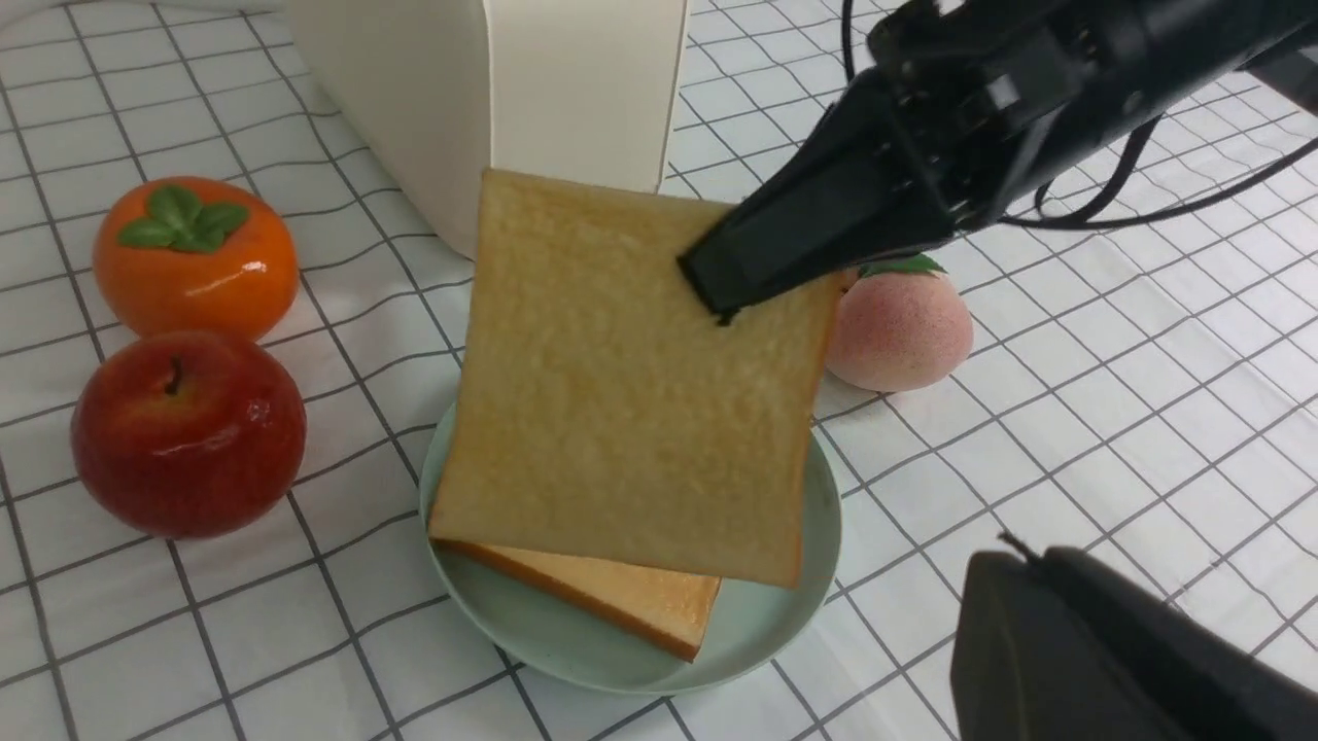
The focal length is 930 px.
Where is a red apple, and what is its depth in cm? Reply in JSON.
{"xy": [189, 415], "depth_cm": 32.7}
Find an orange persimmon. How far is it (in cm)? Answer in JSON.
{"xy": [194, 258], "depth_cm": 38.8}
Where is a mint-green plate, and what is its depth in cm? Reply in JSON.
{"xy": [556, 636], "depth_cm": 36.3}
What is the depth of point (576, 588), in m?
0.35
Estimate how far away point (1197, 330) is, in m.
0.61
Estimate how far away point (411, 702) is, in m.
0.34
